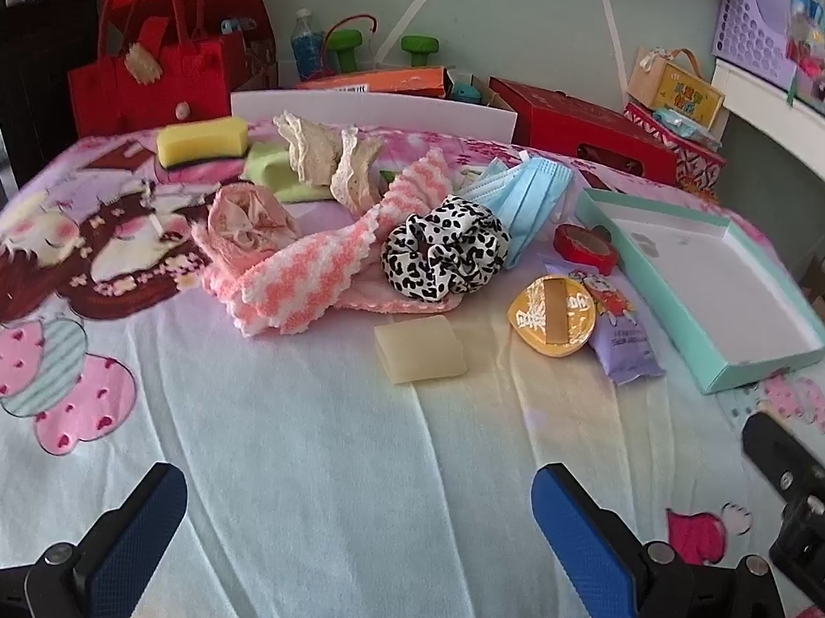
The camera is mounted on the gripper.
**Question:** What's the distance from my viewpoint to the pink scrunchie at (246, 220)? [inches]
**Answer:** 9.0 in from the camera.

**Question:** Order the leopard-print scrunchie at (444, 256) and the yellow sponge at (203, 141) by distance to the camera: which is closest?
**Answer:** The leopard-print scrunchie is in front.

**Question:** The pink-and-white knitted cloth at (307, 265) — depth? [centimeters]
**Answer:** Close to 20.9 cm.

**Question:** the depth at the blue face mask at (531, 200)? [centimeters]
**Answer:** 24.8 cm from the camera.

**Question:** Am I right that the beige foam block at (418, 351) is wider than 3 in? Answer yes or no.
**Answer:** no

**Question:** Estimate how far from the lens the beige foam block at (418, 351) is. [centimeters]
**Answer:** Somewhere near 20.0 cm.

